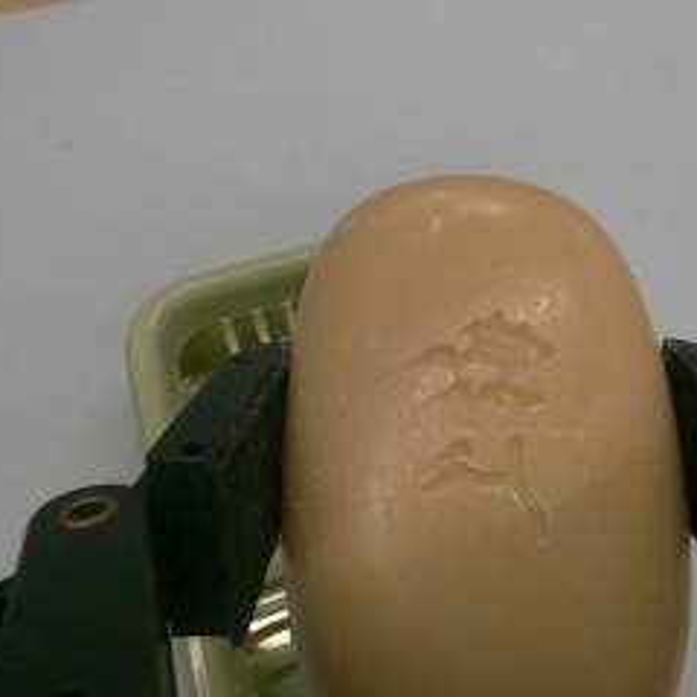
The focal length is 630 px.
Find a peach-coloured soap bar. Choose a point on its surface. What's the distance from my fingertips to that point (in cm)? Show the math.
Where the fingertips would meet: at (463, 390), depth ≈ 11.4 cm
Peach-coloured soap bar: at (483, 512), depth ≈ 7.2 cm
Forward = object depth - fingertip depth = 7.2 - 11.4 = -4.2 cm
Right of the fingertips ≈ -0.1 cm
Down from the fingertips ≈ 1.1 cm
Straight-line distance = √(forward² + right² + down²) = √((-4.2)² + (-0.1)² + 1.1²) = 4.3 cm
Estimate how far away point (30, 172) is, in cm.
22.6
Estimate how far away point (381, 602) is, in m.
0.071
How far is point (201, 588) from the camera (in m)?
0.068
